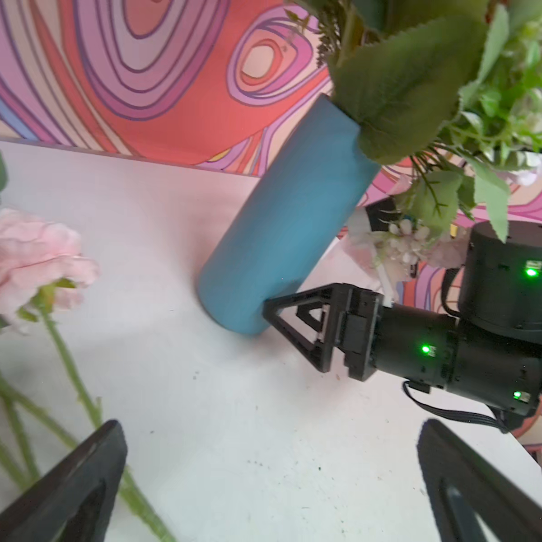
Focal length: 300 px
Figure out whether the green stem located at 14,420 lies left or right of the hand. left
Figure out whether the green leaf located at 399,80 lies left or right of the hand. right
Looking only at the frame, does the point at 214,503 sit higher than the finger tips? No.
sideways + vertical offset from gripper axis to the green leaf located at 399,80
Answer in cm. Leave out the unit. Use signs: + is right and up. 7.6, 9.9
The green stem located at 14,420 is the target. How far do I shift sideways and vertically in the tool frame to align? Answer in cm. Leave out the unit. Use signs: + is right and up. -14.5, -6.3
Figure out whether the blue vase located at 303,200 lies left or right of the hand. right
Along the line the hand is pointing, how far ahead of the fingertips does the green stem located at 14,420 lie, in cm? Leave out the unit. 5.7
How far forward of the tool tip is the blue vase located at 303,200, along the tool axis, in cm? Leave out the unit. 17.4
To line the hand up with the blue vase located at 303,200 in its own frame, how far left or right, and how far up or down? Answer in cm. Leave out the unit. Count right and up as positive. 2.8, 2.4
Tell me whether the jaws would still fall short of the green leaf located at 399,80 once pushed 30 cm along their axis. No.
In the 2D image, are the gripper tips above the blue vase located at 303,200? No.
